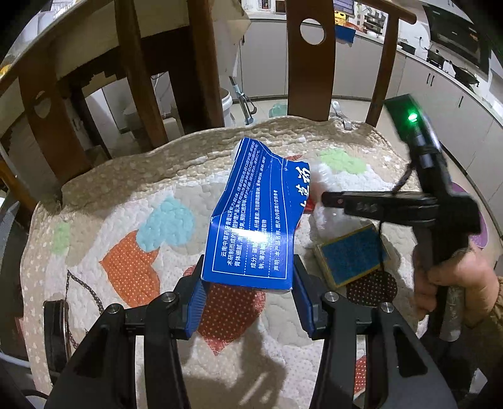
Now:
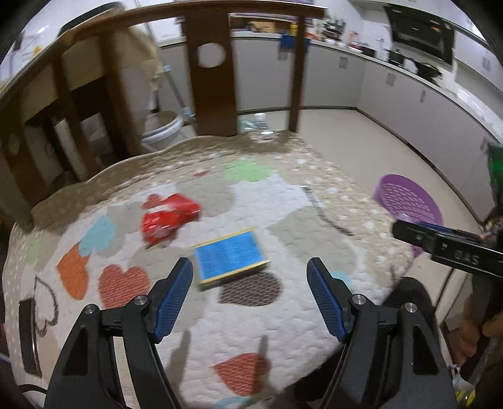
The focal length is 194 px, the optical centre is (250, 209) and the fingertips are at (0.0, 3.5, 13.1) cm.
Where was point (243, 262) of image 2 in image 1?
[372, 261]
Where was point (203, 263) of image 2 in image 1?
[336, 263]
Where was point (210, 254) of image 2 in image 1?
[341, 252]
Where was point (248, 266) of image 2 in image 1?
[375, 265]
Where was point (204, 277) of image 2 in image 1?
[339, 279]
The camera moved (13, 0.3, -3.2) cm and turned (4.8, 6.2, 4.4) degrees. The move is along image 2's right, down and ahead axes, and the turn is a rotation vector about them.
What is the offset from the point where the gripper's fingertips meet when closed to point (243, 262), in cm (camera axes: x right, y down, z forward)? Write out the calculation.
Match in image 1: (372, 261)
Lens distortion: too large to triangulate
Depth: about 22.2 cm
Right of the camera = (x - centre x) * depth / focal length = (243 - 250) * 22.2 / 194 = -0.8 cm
Down from the camera = (y - centre y) * depth / focal length = (262 - 209) * 22.2 / 194 = 6.1 cm
Offset = (right, down, depth) - fingertips = (-0.8, 6.1, 22.2) - (0.0, 3.5, 13.1) = (-0.8, 2.6, 9.1) cm
Between the fingers? no
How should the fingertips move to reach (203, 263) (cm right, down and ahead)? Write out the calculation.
Match in image 1: (336, 263)
Lens distortion: too large to triangulate
Depth: about 22.0 cm
Right of the camera: about -5.6 cm
Down from the camera: about 6.4 cm
Offset = (right, down, depth) - fingertips = (-5.6, 6.4, 22.0) - (0.0, 3.5, 13.1) = (-5.6, 2.9, 8.9) cm
Between the fingers? no
